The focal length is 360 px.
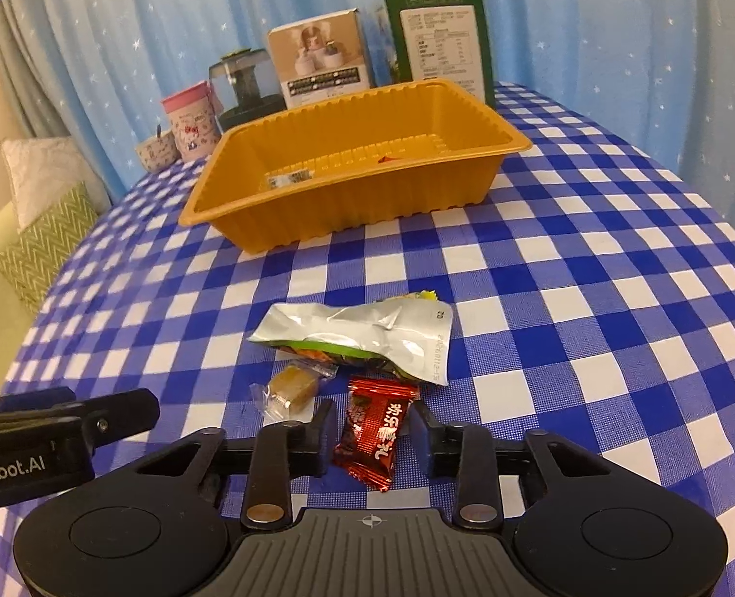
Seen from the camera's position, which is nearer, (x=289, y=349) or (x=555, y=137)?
(x=289, y=349)

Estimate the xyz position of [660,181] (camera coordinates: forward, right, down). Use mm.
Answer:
(282, 314, -134)

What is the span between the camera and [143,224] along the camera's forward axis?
0.412 meters

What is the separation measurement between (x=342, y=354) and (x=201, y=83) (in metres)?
0.622

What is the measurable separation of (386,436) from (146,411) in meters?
0.106

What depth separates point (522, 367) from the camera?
17.7cm

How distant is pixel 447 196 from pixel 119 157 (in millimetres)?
1268

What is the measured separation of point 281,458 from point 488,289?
181mm

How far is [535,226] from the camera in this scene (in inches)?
10.14

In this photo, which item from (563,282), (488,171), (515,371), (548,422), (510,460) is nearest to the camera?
(510,460)

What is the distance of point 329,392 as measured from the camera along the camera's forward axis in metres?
0.190

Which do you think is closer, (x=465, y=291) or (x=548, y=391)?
(x=548, y=391)

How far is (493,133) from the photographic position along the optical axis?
27.2 cm

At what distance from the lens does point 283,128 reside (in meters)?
0.383

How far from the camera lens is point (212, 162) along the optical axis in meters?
0.319

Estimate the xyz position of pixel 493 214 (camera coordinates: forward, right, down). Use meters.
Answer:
(0.278, 0.102, -0.069)

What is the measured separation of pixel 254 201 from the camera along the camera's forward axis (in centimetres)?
23.8

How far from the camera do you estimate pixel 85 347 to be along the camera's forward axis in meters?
0.264

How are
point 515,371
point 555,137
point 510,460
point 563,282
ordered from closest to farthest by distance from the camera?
point 510,460 → point 515,371 → point 563,282 → point 555,137

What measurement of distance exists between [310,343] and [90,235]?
51.5cm

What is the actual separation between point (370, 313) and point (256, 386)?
7.9cm

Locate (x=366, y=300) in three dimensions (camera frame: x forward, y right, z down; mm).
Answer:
(236, -1, 1)

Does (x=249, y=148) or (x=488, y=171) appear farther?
(x=249, y=148)
